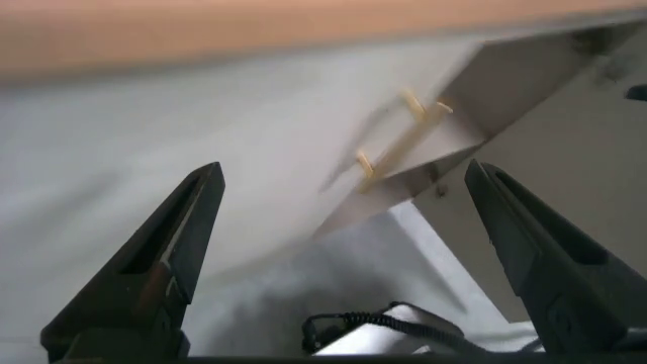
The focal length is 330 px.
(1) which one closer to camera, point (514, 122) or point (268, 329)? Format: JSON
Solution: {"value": "point (514, 122)"}
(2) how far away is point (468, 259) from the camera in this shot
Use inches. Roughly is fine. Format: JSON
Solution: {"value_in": 31}
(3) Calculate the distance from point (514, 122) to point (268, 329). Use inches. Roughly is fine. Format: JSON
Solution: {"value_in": 26}
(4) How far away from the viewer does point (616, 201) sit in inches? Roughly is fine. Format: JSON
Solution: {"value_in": 20}
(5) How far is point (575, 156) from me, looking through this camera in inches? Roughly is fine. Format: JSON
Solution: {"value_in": 21}
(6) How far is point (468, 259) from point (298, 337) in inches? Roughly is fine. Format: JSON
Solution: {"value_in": 18}
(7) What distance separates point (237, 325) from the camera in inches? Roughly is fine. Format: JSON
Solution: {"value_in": 29}
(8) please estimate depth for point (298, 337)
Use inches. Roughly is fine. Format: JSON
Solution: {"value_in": 30}
